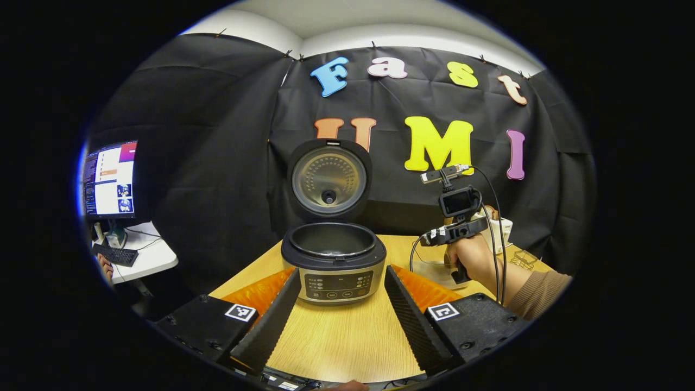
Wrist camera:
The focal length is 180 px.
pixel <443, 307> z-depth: 64 millimetres
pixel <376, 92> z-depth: 730 millimetres
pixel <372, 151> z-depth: 765 millimetres
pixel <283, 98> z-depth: 847 millimetres
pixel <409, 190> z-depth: 726 millimetres
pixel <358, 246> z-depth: 389 millimetres
